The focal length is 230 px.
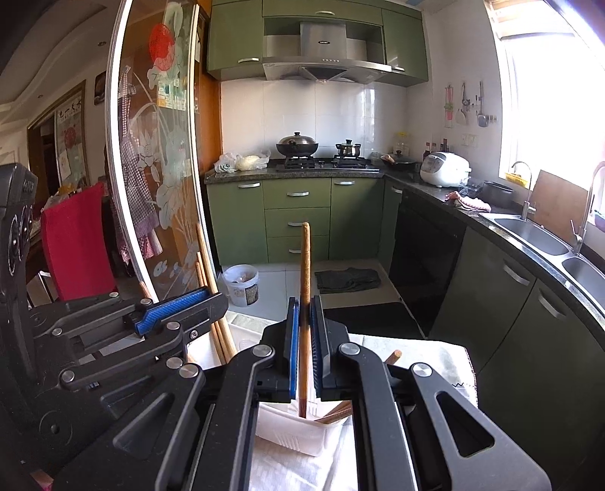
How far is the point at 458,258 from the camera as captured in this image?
828mm

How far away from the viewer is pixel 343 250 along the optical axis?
5.938 feet

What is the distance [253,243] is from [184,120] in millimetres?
1009

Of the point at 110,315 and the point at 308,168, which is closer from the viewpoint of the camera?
the point at 110,315

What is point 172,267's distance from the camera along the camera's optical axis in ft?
3.446

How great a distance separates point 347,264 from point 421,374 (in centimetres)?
185.0

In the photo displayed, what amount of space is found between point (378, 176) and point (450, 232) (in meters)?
0.793

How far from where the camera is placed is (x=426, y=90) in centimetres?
142.0

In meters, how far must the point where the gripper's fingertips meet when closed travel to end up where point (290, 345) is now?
0.045

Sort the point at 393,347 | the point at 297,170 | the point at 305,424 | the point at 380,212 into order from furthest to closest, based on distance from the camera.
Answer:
the point at 380,212, the point at 297,170, the point at 393,347, the point at 305,424

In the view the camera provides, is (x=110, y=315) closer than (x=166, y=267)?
Yes

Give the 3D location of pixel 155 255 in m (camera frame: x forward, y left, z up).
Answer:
(0.888, 0.640, -0.028)

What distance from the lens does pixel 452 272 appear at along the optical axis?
868 millimetres

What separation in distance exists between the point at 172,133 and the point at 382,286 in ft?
5.547

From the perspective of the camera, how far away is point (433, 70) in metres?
1.261

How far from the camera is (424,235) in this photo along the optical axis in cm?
109.6

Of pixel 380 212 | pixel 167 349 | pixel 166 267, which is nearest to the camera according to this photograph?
pixel 167 349

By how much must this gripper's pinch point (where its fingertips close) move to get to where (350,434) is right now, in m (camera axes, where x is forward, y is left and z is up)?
(0.093, -0.062, -0.200)

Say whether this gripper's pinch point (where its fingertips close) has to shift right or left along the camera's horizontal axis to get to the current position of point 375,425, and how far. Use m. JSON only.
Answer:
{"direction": "right", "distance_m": 0.019}

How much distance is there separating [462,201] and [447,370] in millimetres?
783

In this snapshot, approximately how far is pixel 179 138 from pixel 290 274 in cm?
128.2

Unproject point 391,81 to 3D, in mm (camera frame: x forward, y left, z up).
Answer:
(1553, -806, 1489)

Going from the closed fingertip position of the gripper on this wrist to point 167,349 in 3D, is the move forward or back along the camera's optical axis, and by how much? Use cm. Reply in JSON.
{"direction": "back", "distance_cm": 4.4}

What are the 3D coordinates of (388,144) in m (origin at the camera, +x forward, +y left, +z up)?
(1.927, -0.827, 0.987)

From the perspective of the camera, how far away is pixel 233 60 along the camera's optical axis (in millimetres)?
1215

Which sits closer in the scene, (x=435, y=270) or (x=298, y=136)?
(x=435, y=270)

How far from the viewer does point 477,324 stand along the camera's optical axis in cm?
68.5
